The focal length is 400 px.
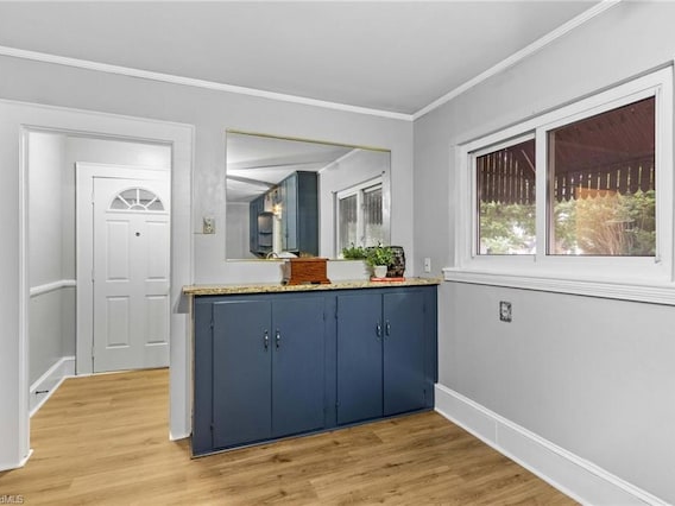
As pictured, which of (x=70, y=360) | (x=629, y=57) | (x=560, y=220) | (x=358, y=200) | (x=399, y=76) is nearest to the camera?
(x=629, y=57)

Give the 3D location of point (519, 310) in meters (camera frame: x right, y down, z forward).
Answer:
(1.12, 0.35, 2.42)

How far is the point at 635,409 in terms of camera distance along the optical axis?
178 cm

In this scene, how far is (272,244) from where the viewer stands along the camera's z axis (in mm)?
3027

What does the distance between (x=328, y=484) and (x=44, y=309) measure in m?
2.85

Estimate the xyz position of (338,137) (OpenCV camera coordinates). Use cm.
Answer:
(1, -92, 321)

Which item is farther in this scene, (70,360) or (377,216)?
(70,360)

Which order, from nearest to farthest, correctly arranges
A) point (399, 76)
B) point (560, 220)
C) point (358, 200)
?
point (560, 220)
point (399, 76)
point (358, 200)

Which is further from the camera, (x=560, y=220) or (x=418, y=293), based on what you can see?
(x=418, y=293)

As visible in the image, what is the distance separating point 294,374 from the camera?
106 inches

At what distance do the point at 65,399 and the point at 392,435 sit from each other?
2702 mm

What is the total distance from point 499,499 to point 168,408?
98.4 inches

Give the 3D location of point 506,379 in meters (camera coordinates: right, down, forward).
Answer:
(1.07, 0.80, 2.51)

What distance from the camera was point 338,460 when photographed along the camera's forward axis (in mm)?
2418

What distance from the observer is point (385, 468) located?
231cm

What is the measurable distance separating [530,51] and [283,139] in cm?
173

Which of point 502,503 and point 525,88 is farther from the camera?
point 525,88

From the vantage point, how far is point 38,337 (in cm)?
336

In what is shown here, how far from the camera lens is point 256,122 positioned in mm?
2969

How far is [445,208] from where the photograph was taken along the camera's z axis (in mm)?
3048

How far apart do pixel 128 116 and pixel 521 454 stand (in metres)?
3.20

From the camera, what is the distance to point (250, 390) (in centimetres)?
259

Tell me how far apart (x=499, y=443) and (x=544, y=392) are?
0.52 meters
